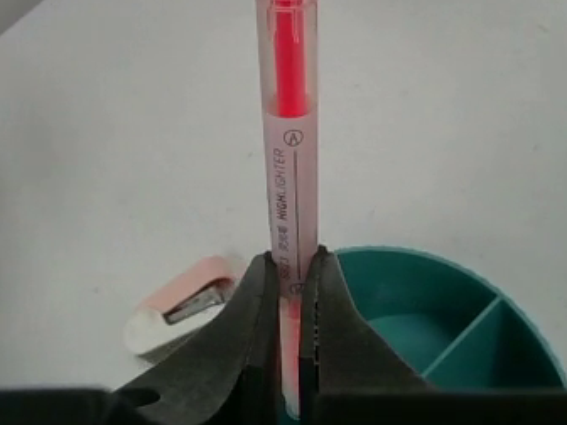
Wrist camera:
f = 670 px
Question: Estimate the camera's range to the spot at pixel [454, 36]. [m]
Answer: 0.398 m.

Question: Estimate the distance from the camera to the spot at pixel [296, 228]. [m]
Answer: 0.126 m.

Question: Roughly how much farther back than the spot at pixel [448, 243] is the spot at pixel [78, 280], in m?
Answer: 0.099 m.

Question: What's the camera's distance to the spot at pixel [253, 312], in m?
Answer: 0.106 m.

Question: how about the spot at pixel [306, 27], is it farther than 0.043 m from the camera
Reply YES or NO.
Answer: YES.

Question: So how far away from us is the spot at pixel [22, 381] in this picture, in m?
Answer: 0.417 m.

